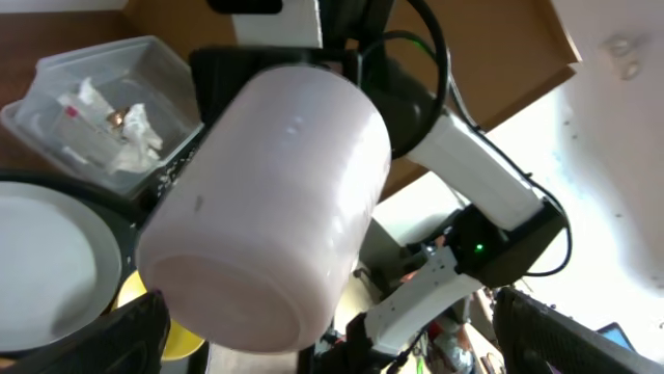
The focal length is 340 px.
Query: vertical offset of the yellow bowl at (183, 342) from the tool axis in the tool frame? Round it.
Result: down by 29 cm
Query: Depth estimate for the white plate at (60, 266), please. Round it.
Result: 38 cm
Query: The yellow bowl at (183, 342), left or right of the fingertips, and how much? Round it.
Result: left by 19 cm
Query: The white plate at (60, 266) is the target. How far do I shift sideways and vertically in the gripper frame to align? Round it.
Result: left by 31 cm and down by 18 cm
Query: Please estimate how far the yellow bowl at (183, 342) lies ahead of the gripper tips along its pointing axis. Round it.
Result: 22 cm
